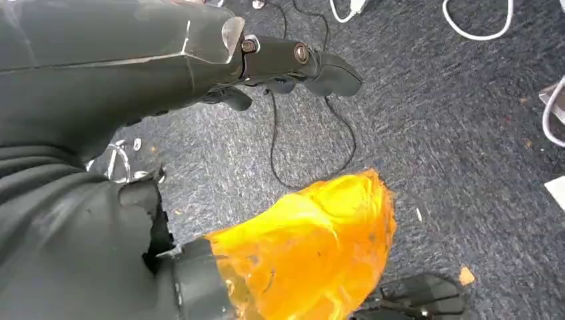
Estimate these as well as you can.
> whether pixel [146, 168] is farther from the viewer than pixel [421, 31]
Return a boolean.
true
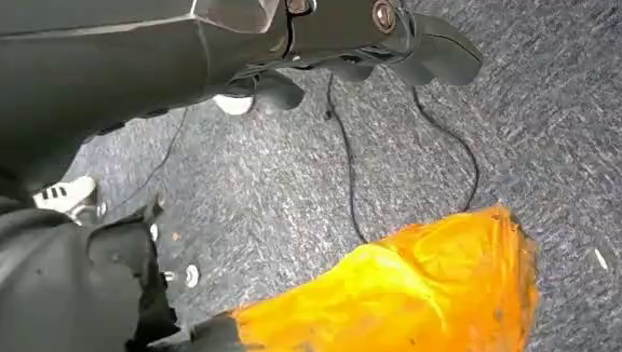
> whether pixel [488, 201] is farther from the viewer than pixel [168, 144]
Return a boolean.
false
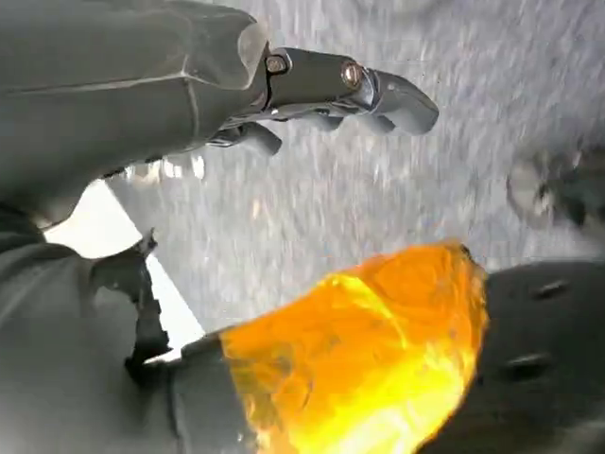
> whether pixel [363, 189] is farther from the viewer than pixel [239, 226]
Return a boolean.
false
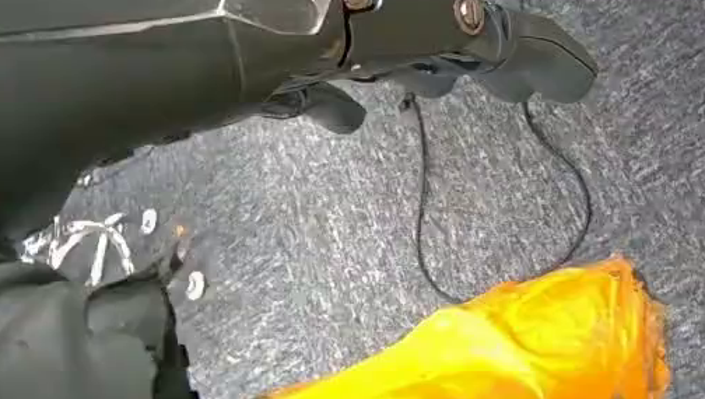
> whether pixel [551, 114] is farther from the viewer than pixel [658, 221]
Return a boolean.
true
